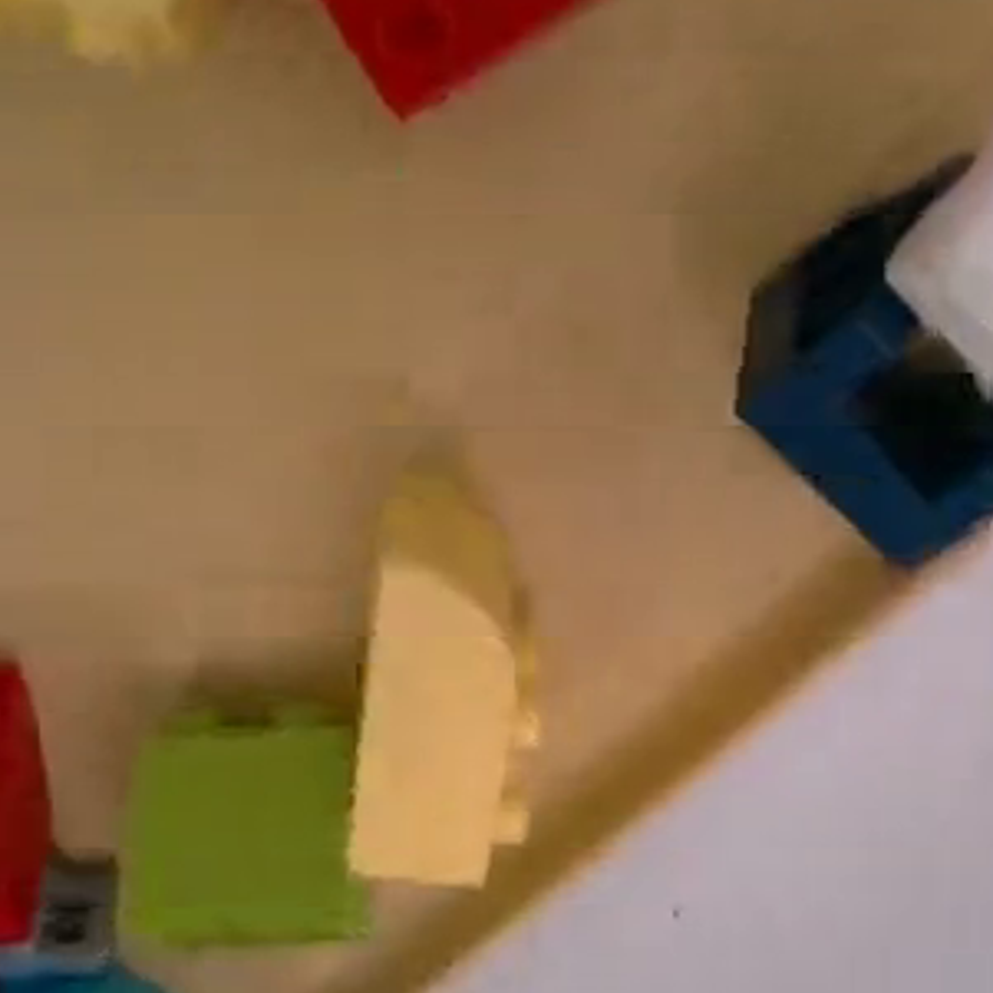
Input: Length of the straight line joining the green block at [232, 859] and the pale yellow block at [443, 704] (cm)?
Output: 4.2 cm.
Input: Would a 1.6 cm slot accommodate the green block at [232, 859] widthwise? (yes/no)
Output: No.
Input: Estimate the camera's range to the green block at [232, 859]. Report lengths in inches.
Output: 7.2 in.
